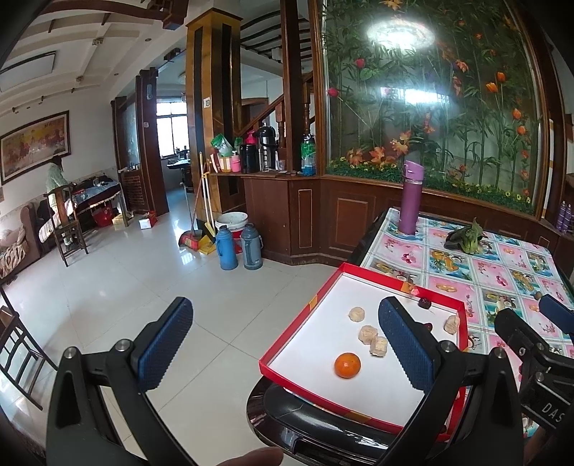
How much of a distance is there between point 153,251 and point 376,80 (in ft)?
8.388

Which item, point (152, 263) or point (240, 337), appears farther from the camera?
point (152, 263)

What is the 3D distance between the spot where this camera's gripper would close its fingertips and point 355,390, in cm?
19.0

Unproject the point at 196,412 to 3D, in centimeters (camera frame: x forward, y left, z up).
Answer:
(70.6, 40.1, -80.3)

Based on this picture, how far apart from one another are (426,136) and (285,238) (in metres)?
1.301

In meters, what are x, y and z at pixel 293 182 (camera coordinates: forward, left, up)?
(1.536, -0.061, 0.382)

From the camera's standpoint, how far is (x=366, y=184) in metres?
1.385

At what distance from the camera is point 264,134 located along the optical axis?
1728 mm

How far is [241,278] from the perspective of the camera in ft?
5.511

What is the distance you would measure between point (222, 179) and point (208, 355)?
1556mm

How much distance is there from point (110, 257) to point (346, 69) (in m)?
2.921

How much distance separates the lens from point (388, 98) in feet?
3.728

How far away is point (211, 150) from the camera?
71.85 inches

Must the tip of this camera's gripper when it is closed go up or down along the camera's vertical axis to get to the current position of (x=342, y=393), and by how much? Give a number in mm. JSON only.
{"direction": "down", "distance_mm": 152}

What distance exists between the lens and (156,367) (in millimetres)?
64

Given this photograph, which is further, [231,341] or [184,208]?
[184,208]

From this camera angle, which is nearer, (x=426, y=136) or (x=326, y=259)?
(x=426, y=136)

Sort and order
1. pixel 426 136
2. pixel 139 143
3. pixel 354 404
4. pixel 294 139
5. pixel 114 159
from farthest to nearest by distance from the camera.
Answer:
pixel 114 159, pixel 139 143, pixel 294 139, pixel 426 136, pixel 354 404

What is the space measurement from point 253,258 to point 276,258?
0.214 metres

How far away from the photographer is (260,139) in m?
1.762

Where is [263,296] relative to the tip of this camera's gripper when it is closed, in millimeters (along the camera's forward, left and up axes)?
(1350, 149, -383)

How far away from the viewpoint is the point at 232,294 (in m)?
1.504

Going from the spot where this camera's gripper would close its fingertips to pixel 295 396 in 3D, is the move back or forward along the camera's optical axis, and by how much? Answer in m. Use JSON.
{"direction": "forward", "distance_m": 0.080}

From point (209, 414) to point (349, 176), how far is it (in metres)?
1.653

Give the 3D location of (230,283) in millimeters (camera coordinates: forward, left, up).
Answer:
(1612, 411, -359)

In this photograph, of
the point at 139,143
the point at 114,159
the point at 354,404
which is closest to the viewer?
the point at 354,404

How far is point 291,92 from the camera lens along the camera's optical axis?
54.82 inches
